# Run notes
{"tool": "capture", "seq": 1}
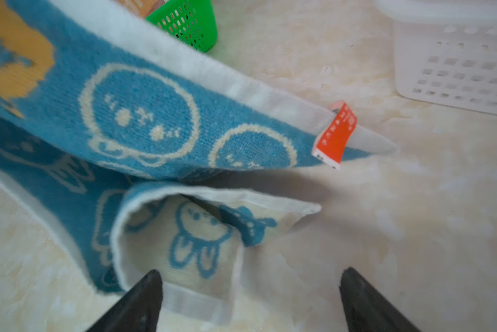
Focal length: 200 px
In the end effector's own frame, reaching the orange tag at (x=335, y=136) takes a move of 4.3 cm right, 5.4 cm up and 3.3 cm forward.
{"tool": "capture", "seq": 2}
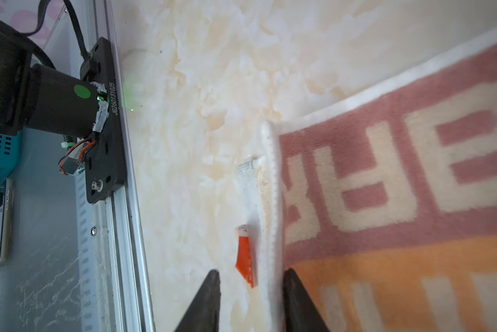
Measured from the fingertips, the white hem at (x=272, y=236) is 3.1 cm away.
